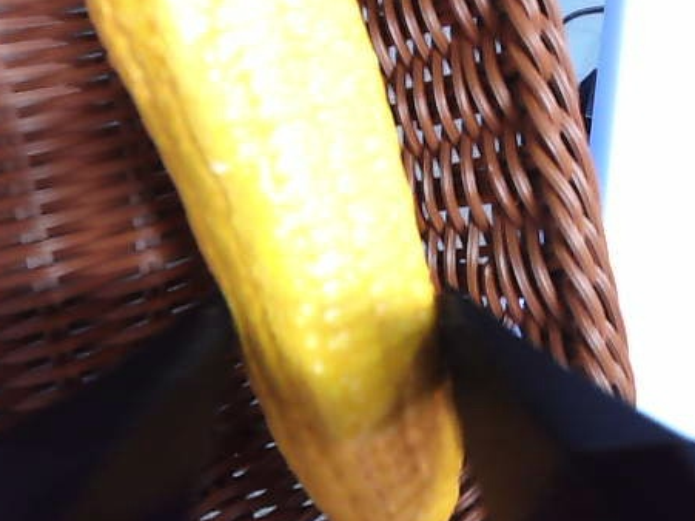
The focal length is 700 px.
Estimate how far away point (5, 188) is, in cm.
17.3
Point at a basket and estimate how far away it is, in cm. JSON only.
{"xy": [13, 244], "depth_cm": 17.4}
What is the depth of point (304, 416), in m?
0.125
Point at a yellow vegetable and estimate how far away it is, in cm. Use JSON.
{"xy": [222, 5], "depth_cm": 11.0}
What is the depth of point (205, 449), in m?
0.121
